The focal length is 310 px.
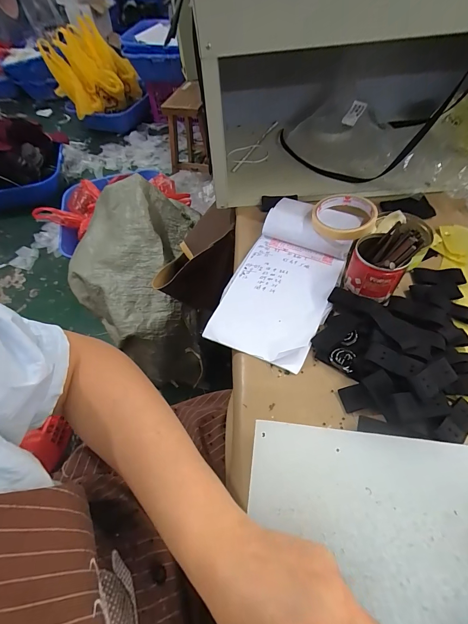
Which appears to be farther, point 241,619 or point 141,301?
point 141,301

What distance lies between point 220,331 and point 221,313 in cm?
2.9

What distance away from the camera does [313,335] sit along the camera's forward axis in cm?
37.5

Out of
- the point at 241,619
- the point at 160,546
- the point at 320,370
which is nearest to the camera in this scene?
the point at 241,619

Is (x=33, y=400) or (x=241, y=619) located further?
(x=33, y=400)

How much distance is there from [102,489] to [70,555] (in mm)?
164

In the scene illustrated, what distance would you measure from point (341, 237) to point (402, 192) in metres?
0.223

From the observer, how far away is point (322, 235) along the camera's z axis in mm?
453

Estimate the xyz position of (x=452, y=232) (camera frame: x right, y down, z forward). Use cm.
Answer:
(34.6, -12.6, 49.1)

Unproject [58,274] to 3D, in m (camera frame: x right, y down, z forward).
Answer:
(-0.913, -0.196, 1.610)

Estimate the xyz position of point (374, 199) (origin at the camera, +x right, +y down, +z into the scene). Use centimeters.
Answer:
(26.0, -20.7, 57.1)

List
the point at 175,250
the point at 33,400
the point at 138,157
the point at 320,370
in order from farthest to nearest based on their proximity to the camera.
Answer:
the point at 138,157, the point at 175,250, the point at 320,370, the point at 33,400

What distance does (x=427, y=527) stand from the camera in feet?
0.788

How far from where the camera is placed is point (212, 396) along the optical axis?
0.468 m

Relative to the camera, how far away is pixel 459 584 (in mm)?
220

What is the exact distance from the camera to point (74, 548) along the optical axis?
20.2 centimetres

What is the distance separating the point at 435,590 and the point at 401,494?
0.193 feet

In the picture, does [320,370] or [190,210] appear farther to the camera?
[190,210]

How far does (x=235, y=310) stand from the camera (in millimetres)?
412

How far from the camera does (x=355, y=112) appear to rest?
563 millimetres

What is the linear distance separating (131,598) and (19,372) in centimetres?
19.6

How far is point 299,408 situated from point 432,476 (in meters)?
0.125

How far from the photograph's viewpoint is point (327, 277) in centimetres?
43.2
